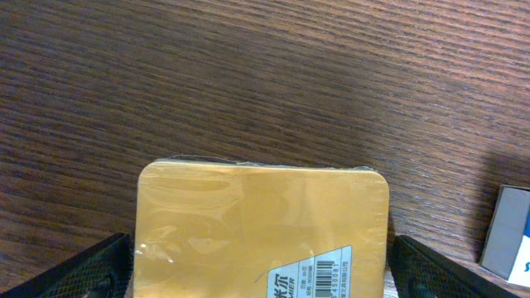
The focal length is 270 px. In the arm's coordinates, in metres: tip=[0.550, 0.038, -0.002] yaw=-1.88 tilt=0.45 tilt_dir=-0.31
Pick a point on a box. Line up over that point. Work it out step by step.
Box: pixel (505, 260)
Going straight down, the gripper lands at: (262, 246)
Gap right in the image ~ 0.080 m
Gap up in the image ~ -0.002 m
Image right, in the arm's axes = (cos(yaw), sin(yaw)) = (cos(-1.88), sin(-1.88)) = (-0.304, -0.953)
Image up, in the arm's axes = (-sin(yaw), cos(yaw)) = (0.953, -0.304)
Move = gap right * image right + gap up * image up = 0.080 * (-0.304, -0.953) + (-0.002) * (0.953, -0.304) = (-0.026, -0.076) m
Target = tip + move = (0.550, 0.038) + (-0.026, -0.076) = (0.524, -0.038) m
Length of the move = sqrt((-0.026)**2 + (-0.076)**2) = 0.080 m
Lined up already (within 0.02 m)? 0.080 >= 0.02, so no
